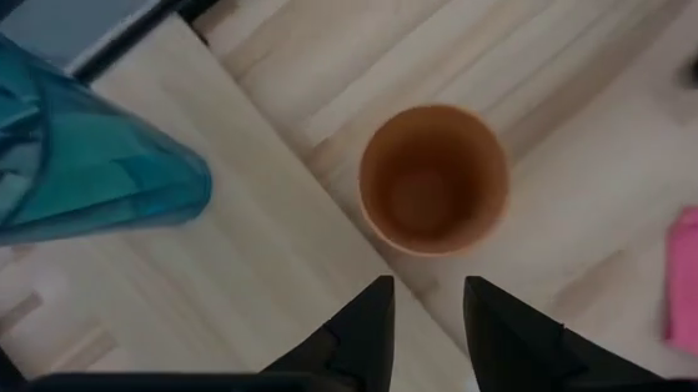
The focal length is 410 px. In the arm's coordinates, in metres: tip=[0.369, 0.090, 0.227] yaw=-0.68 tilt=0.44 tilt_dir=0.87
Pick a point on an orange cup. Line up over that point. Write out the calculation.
Orange cup: pixel (431, 179)
Spot straight below the gripper: (403, 275)
Offset right in the image ≈ 0.023 m
Offset up in the image ≈ 0.081 m
Image right, in the arm's axes = (cos(yaw), sin(yaw)) = (cos(-0.68), sin(-0.68)) = (0.778, -0.629)
Image up, in the arm's axes = (-sin(yaw), cos(yaw)) = (0.629, 0.778)
Move = offset right × image right + offset up × image up = 0.023 × (0.778, -0.629) + 0.081 × (0.629, 0.778) = (0.069, 0.049) m
New position = tip + move = (0.369, 0.090) + (0.069, 0.049) = (0.438, 0.139) m
Distance to move = √(0.069² + 0.049²) = 0.085 m
Lined up before the move (within 0.02 m)? 0.085 ≥ 0.02, so no
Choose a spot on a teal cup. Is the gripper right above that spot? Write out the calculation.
Teal cup: pixel (78, 162)
Spot straight below the gripper: (403, 275)
Offset right in the image ≈ -0.140 m
Offset up in the image ≈ 0.051 m
Image right, in the arm's axes = (cos(yaw), sin(yaw)) = (cos(-0.68), sin(-0.68)) = (0.778, -0.629)
Image up, in the arm's axes = (-sin(yaw), cos(yaw)) = (0.629, 0.778)
Move = offset right × image right + offset up × image up = -0.140 × (0.778, -0.629) + 0.051 × (0.629, 0.778) = (-0.077, 0.128) m
New position = tip + move = (0.369, 0.090) + (-0.077, 0.128) = (0.292, 0.218) m
Distance to move = √((-0.077)² + 0.128²) = 0.149 m
Lined up (within 0.02 m)? 0.149 ≥ 0.02, so no
